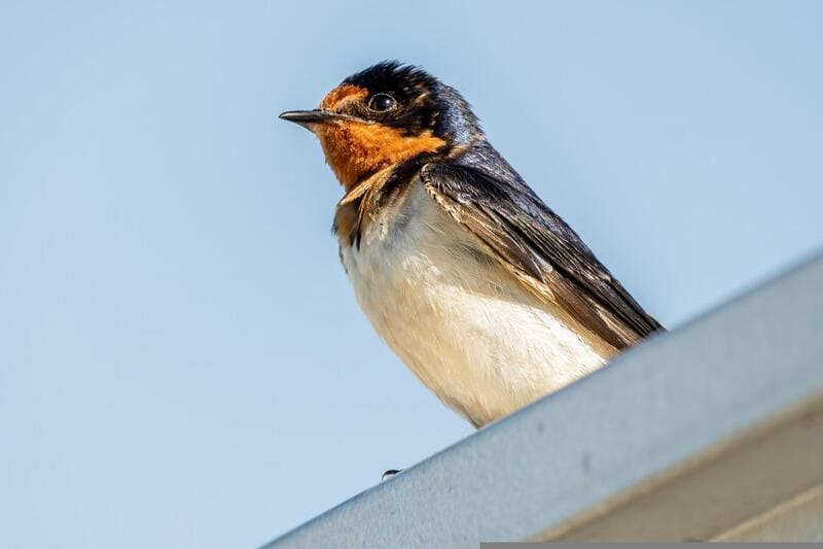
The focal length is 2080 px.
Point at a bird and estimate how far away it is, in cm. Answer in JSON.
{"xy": [462, 249], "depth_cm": 34.5}
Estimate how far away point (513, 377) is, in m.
0.34
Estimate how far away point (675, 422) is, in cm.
21.6
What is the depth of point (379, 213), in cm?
35.0
